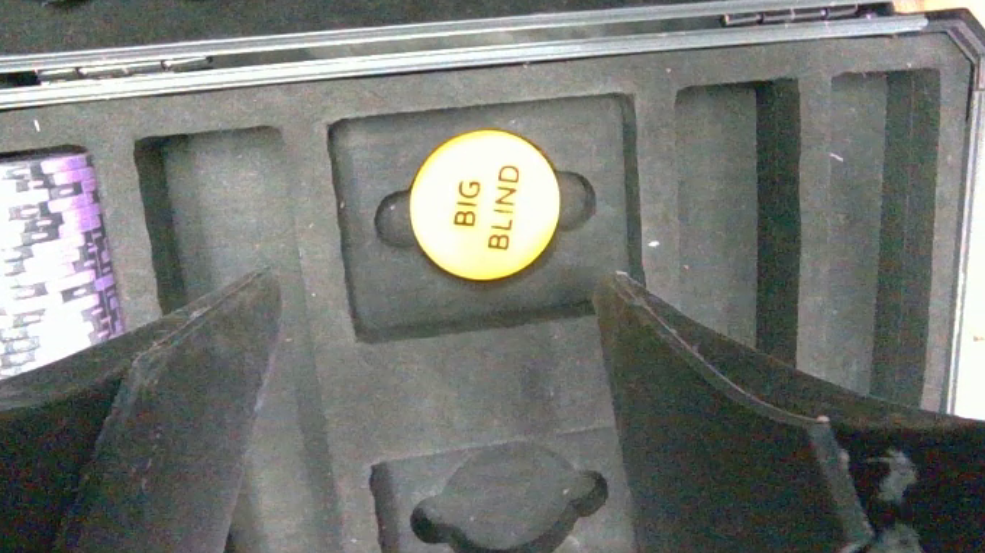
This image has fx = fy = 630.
Would a 3 cm slot accommodate the yellow disc at (485,187) widthwise? True or false?
false
What depth would a depth sensor at the camera report for the yellow disc at (485,187)? (Unit: centimeters) Digits only.
20.0
